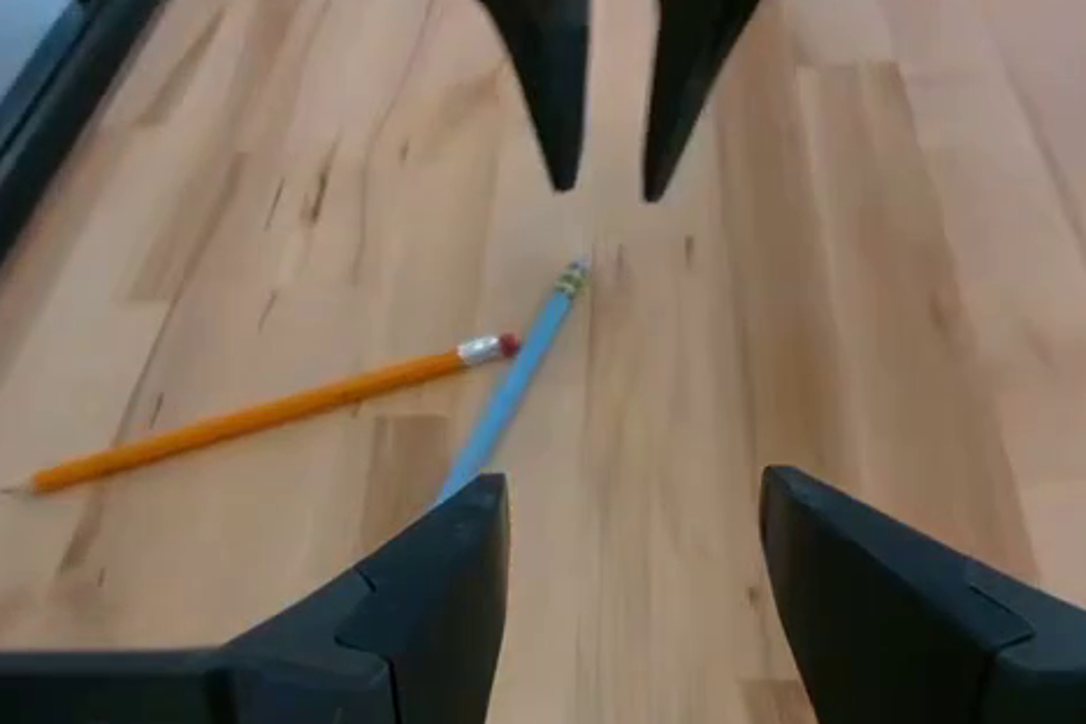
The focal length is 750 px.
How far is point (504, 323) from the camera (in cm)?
28.0
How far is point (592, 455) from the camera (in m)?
0.246
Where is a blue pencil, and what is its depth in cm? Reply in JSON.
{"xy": [511, 391], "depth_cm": 26.1}
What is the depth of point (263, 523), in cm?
24.9
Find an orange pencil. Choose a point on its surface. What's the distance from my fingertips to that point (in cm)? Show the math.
Where the fingertips would meet: pixel (632, 504), depth ≈ 11.0 cm
Orange pencil: pixel (490, 349), depth ≈ 26.9 cm
Ahead = object depth - fingertip depth = 26.9 - 11.0 = 15.9 cm
Right of the fingertips ≈ -3.6 cm
Down from the fingertips ≈ -2.8 cm
Straight-line distance = √(ahead² + right² + down²) = √(15.9² + (-3.6)² + (-2.8)²) = 16.5 cm
